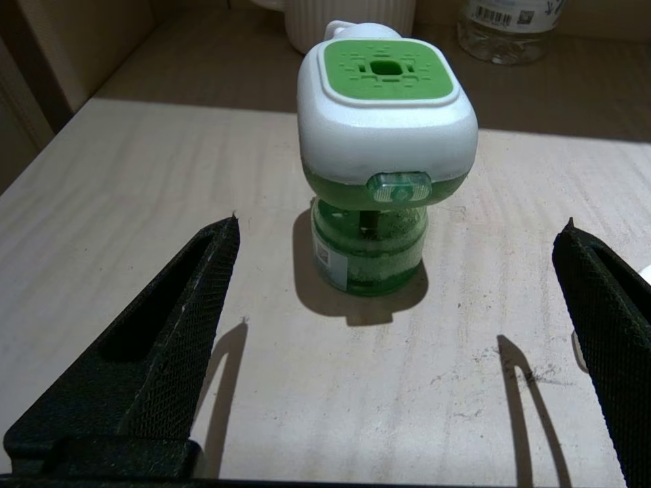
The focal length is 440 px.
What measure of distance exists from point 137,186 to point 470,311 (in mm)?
162

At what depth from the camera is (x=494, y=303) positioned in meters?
0.172

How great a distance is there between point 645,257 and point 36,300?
0.827 ft

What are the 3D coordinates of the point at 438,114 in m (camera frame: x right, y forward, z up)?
(0.030, 0.113, 0.033)

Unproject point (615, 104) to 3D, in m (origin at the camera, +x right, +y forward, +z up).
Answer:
(0.188, 0.269, 0.091)

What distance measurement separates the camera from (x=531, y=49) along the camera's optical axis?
0.952ft

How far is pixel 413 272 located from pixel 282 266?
53mm

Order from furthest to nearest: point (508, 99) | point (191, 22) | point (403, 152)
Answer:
point (191, 22)
point (508, 99)
point (403, 152)

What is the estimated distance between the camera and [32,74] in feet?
0.795

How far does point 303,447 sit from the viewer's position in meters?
0.138

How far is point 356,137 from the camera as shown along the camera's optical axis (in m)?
0.111

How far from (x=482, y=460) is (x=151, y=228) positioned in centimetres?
15.8

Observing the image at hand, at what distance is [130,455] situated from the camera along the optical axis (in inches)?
2.47

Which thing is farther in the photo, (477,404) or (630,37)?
(630,37)

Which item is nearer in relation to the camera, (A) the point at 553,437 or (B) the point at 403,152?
(B) the point at 403,152

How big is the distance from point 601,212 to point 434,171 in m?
0.139

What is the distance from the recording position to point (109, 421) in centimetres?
6.8

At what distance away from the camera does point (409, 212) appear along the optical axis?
148mm

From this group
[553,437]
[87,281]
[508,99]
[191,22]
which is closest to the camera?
[553,437]

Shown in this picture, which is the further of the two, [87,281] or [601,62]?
[601,62]

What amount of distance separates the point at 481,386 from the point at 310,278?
0.076 metres

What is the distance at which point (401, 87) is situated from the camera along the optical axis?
117mm

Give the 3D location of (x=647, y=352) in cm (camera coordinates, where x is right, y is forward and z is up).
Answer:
(6.0, 7.6, -2.0)
